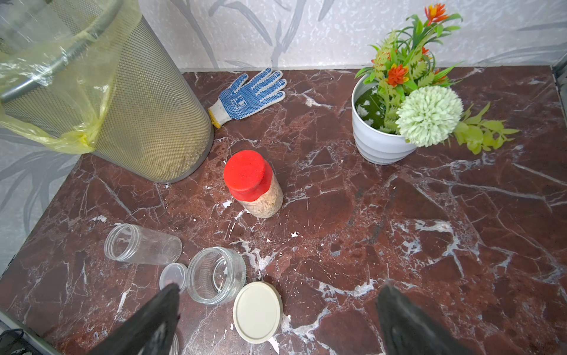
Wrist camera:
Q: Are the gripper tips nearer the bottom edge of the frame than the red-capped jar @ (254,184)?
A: Yes.
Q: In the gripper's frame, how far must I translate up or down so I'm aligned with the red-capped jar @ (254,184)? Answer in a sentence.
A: The TCP, moving up or down in the gripper's frame to center on the red-capped jar @ (254,184), needs to go 0.043 metres down.
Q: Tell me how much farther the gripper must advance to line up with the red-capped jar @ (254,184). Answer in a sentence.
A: The forward offset of the red-capped jar @ (254,184) from the gripper's fingertips along the approach axis is 0.183 metres.
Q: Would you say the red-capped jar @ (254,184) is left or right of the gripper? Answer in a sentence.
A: Measured against the claw, the red-capped jar @ (254,184) lies left.
